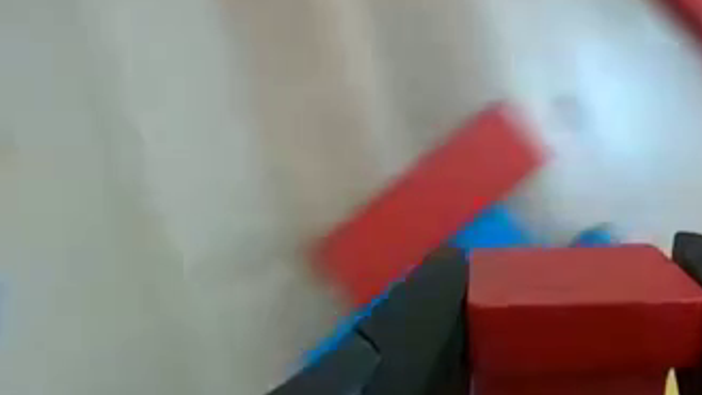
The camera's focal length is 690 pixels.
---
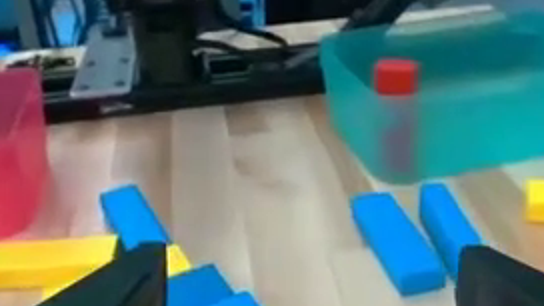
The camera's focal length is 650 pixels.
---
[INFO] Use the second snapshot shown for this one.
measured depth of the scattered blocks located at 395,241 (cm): 35.4
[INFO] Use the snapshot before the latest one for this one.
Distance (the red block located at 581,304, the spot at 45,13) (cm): 23.5
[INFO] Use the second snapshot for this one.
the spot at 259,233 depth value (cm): 39.0
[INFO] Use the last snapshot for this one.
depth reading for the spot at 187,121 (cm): 52.7
